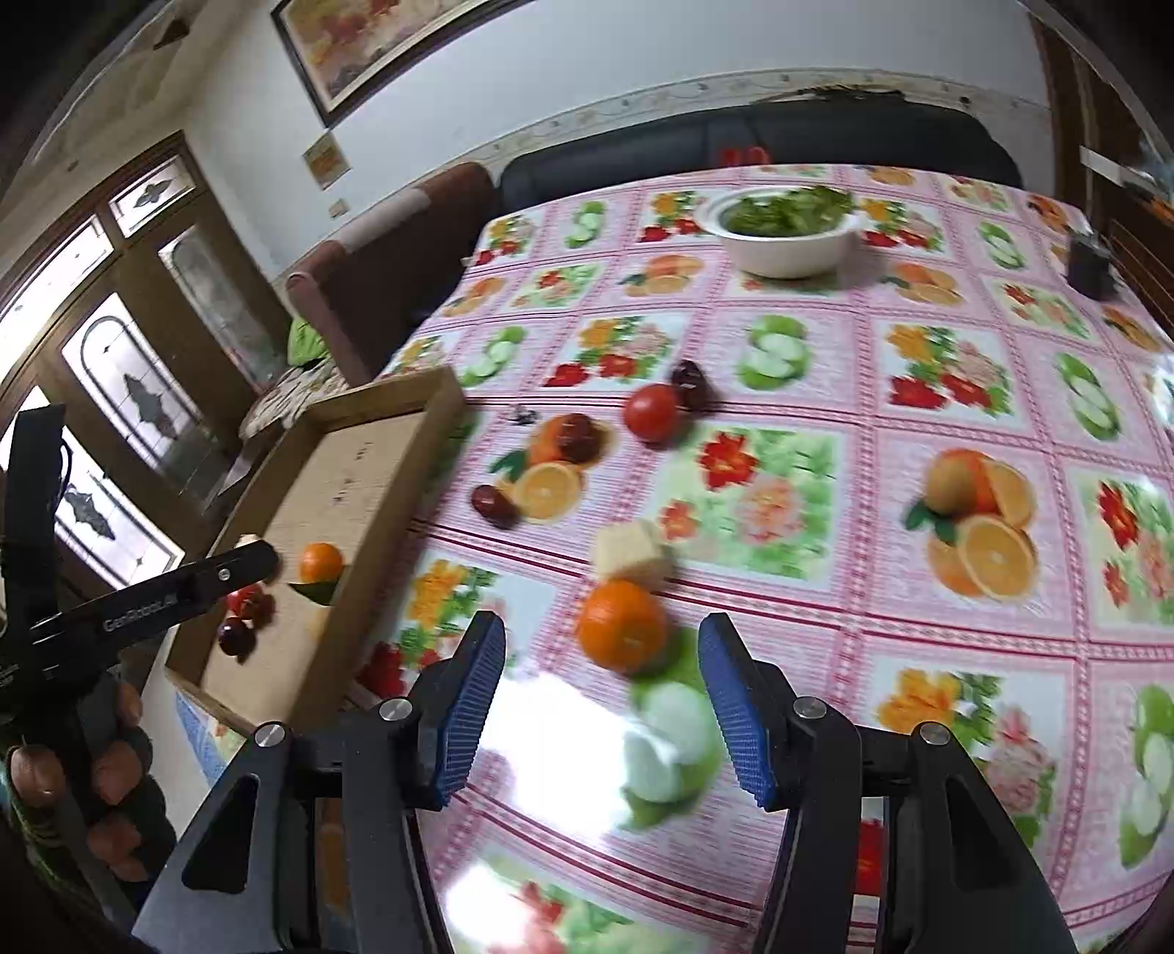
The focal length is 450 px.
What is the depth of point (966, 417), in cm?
19.3
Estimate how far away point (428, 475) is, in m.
0.301
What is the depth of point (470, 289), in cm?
52.1
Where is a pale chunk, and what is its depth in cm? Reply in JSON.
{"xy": [633, 551], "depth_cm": 18.7}
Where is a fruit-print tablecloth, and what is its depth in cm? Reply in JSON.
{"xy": [918, 397], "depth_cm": 21.4}
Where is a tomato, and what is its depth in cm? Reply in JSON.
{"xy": [651, 413], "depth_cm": 24.3}
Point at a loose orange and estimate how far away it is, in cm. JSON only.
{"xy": [622, 635], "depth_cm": 16.1}
